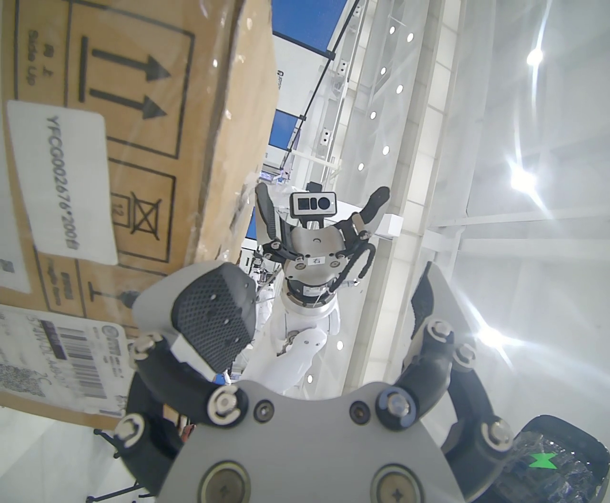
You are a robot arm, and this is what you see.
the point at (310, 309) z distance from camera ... 29.7 cm
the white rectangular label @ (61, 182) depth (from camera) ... 6.7 cm
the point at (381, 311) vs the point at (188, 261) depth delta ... 528.3 cm
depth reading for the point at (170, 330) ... 7.7 cm
